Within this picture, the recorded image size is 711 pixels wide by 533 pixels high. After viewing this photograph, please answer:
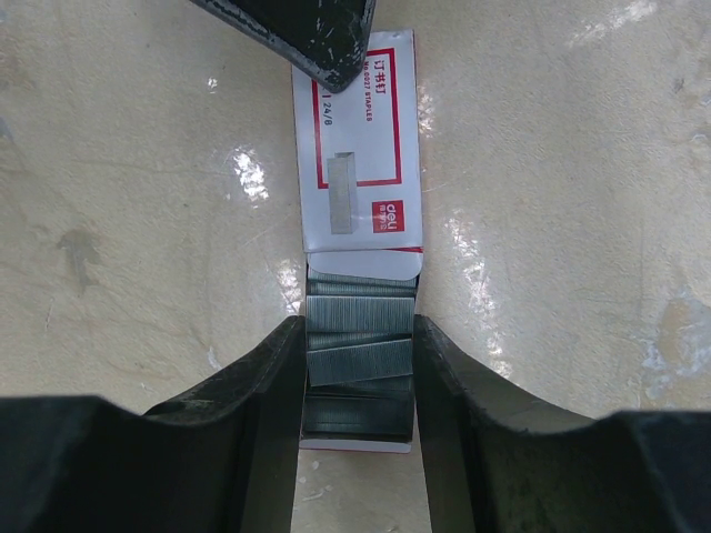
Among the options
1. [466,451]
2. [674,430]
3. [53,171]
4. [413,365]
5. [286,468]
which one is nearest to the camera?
[674,430]

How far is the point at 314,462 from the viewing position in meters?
0.161

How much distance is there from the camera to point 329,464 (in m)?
0.161

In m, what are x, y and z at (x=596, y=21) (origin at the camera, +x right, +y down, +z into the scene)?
(0.075, -0.082, 0.140)

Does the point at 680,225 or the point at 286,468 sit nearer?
the point at 286,468

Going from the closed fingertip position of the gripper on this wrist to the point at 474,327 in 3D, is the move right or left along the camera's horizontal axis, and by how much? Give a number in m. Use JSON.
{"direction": "right", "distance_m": 0.040}

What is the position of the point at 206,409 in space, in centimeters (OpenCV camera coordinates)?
(-2.6, 2.2, 7.1)

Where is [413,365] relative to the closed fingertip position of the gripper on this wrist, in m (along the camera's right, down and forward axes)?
(0.017, 0.010, -0.016)

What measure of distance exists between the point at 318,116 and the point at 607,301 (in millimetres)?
115

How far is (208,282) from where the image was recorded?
15.6cm

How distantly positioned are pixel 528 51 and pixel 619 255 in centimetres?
7.5

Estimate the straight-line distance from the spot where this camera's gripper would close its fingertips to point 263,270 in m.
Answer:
0.039

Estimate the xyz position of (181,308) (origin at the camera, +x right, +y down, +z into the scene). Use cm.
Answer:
(-6.6, 1.3, 15.8)

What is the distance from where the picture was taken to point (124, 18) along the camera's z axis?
14.9 centimetres

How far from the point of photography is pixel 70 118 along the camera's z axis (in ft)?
0.502

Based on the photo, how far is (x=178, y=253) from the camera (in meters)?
0.156

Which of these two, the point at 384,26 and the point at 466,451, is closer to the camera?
the point at 466,451

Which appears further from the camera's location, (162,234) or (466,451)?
(162,234)

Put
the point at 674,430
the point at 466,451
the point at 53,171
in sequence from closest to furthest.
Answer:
the point at 674,430 < the point at 466,451 < the point at 53,171

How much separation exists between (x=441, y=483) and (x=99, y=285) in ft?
0.455

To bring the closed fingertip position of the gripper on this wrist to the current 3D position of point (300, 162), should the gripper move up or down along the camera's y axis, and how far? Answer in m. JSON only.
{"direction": "up", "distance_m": 0.053}

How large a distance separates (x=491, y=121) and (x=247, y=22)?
8.4cm

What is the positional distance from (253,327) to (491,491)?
0.370 ft

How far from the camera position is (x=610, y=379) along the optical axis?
5.96 inches

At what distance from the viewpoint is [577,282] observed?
0.149m

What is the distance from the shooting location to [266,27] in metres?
0.101
